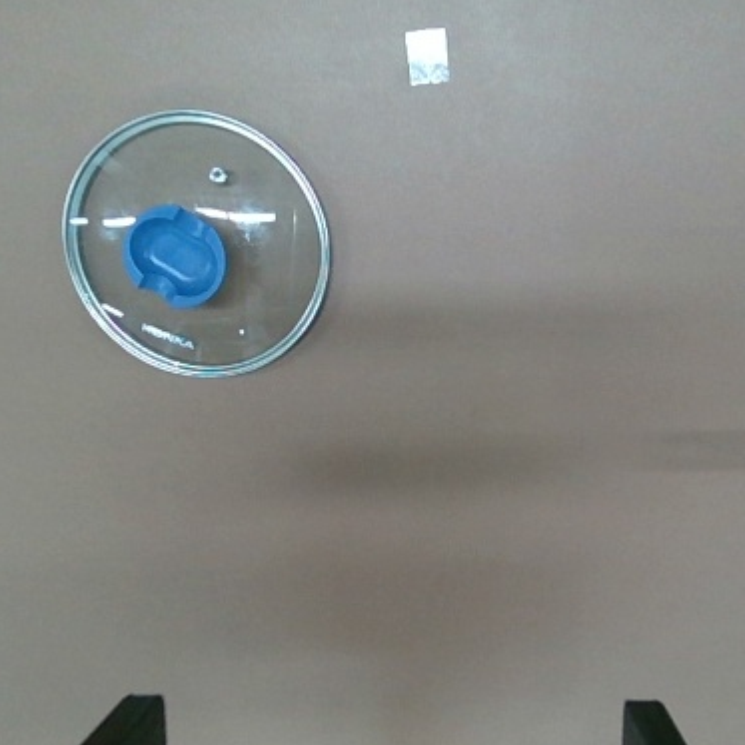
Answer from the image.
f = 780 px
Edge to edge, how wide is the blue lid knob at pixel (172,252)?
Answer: roughly 6.0 cm
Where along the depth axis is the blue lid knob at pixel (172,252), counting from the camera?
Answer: 47.2 cm, roughly.
